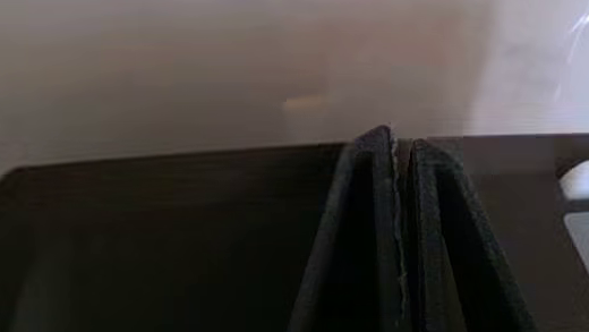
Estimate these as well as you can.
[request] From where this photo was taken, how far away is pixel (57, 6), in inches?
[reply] 8.0 in
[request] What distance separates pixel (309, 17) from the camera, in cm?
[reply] 25.7 cm
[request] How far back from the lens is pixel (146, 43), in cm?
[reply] 22.4 cm
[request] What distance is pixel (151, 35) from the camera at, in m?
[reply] 0.224 m
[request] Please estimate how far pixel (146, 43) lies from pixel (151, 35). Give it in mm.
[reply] 3 mm
